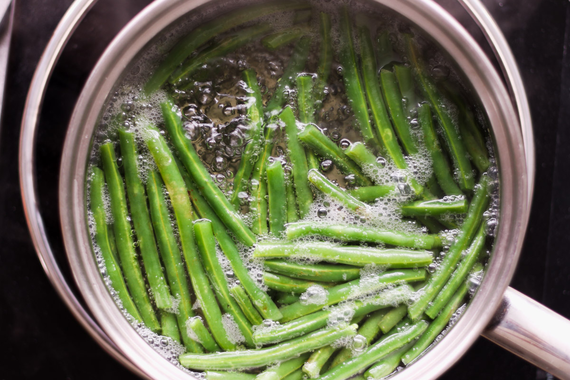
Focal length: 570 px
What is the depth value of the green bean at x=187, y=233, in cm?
25.4
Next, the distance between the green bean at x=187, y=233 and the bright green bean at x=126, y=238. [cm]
2.7
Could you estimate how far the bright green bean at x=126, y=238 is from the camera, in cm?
25.3
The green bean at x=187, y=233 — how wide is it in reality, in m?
0.008
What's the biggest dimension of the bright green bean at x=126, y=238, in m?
0.086
